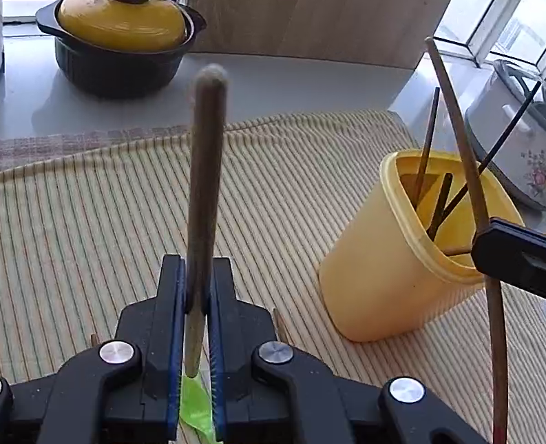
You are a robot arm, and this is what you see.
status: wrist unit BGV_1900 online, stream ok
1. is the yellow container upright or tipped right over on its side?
It's upright, with a few sticks standing in it.
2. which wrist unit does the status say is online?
BGV_1900
3. Tell me the distance from the viewpoint to the striped cloth at pixel <25, 249>. (in centimeters) Round it.
29
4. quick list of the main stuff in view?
black gripper, brown sticks, yellow container, striped cloth, lidded pot, green object
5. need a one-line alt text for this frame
A black gripper holds a wooden stick over a striped cloth, near a yellow container and a lidded pot.
6. Taking depth into account, what's the distance between the striped cloth at pixel <25, 249> and the surface at <379, 291> (centimeters)? Round it.
27
7. Estimate depth: the surface at <186, 277>. (in centimeters) Round it.
10
8. Camera distance of the surface at <379, 291> (centimeters)? Round it.
31
